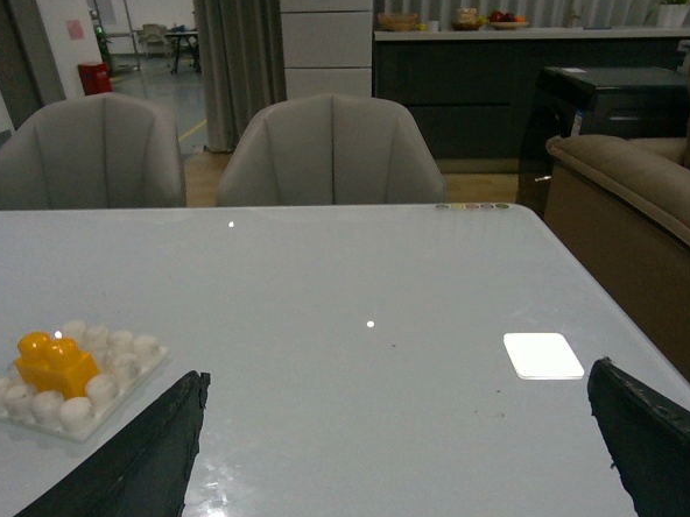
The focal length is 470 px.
[request] the depth at the point at (70, 434)?
[reply] 39.9 cm
[request] Quick one: the point at (451, 365) or the point at (652, 179), which is farther out from the camera?
[reply] the point at (652, 179)
[request] What's the range from the camera to the point at (331, 130)?
[reply] 101.1 cm
[request] What's the distance to the point at (131, 134) from the camera position?
[reply] 100.7 cm
